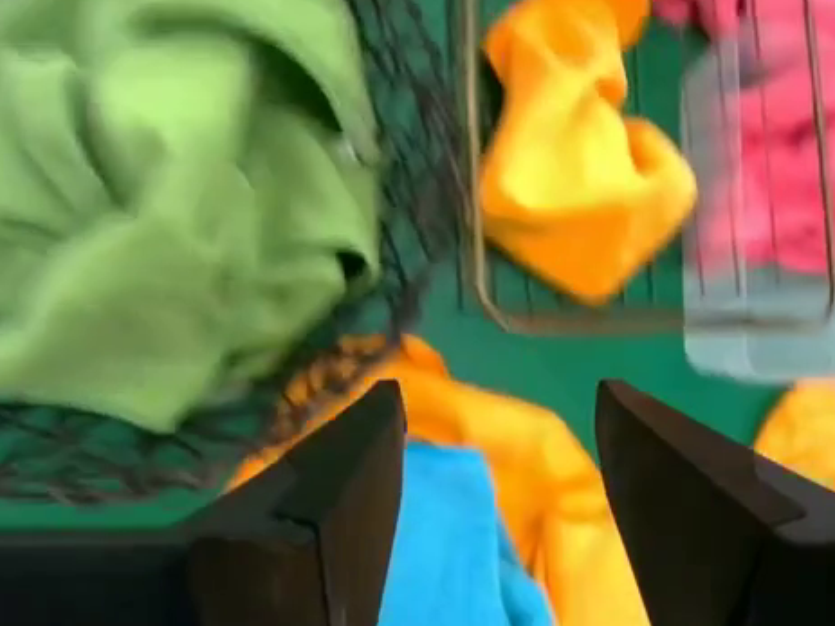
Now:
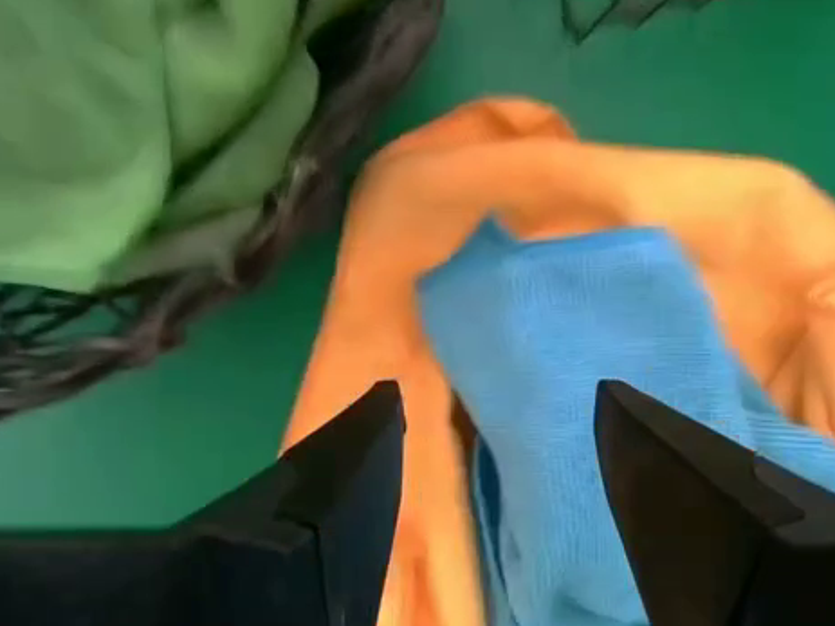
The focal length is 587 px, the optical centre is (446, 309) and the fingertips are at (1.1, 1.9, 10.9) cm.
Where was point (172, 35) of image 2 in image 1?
[250, 303]
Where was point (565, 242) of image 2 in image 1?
[428, 449]
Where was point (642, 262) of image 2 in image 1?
[464, 470]
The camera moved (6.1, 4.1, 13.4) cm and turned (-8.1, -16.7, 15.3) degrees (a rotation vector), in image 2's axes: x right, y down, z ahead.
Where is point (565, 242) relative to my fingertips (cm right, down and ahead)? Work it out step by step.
Same point in image 1: (428, 449)
Lens distortion: small
Without the rotation = (428, 449) rotated by (8.1, 16.7, -15.3) degrees = (627, 345)
Parallax in y = 345 - 242 = 103 px
Pixels from centre = 345 - 309 = 36 px
Depth = (focal length * move down - pixels from centre * move ahead) / parallax = (587 * 4.1 - 36 * 13.4) / 103 = (2406.7 - 482.4) / 103 = 1924.3 / 103 = 18.7 cm
Right of the camera = (x - centre x) * depth / focal length = (565 - 446) * 18.7 / 587 = 3.8 cm
Down from the camera = (y - centre y) * depth / focal length = (242 - 309) * 18.7 / 587 = -2.1 cm
From the fingertips = (right, down, depth) - fingertips = (3.8, -2.1, 18.7) - (1.1, 1.9, 10.9) = (2.7, -4.0, 7.8) cm
Would closing now pinch that exact spot? no
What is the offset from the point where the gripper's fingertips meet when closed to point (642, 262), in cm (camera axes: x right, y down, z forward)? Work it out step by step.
Same point in image 1: (464, 470)
Lens distortion: small
Without the rotation = (464, 470) rotated by (8.1, 16.7, -15.3) degrees = (670, 357)
Parallax in y = 357 - 262 = 95 px
Pixels from centre = 357 - 309 = 48 px
Depth = (focal length * move down - pixels from centre * move ahead) / parallax = (587 * 4.1 - 48 * 13.4) / 95 = (2406.7 - 643.2) / 95 = 1763.5 / 95 = 18.6 cm
Right of the camera = (x - centre x) * depth / focal length = (642 - 446) * 18.6 / 587 = 6.2 cm
Down from the camera = (y - centre y) * depth / focal length = (262 - 309) * 18.6 / 587 = -1.5 cm
From the fingertips = (right, down, depth) - fingertips = (6.2, -1.5, 18.6) - (1.1, 1.9, 10.9) = (5.1, -3.4, 7.7) cm
Would closing now pinch that exact spot? no
